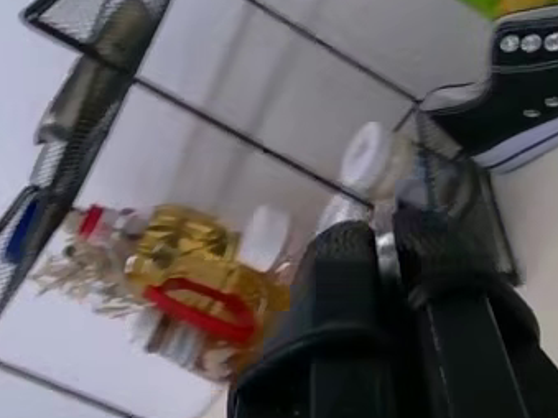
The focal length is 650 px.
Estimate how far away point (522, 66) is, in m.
0.421
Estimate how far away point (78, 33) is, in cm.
42.1
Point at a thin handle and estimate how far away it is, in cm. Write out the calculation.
Location: (234, 331)
Opposite edges: (145, 288), (255, 326)
Size in the image = √((255 − 145)² + (326 − 288)²) = 116 px
Actual size ≈ 9.8 cm
Depth = focal length × actual size / size in the image = 650 × 9.8 / 116 = 54.9 cm
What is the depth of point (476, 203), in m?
0.505
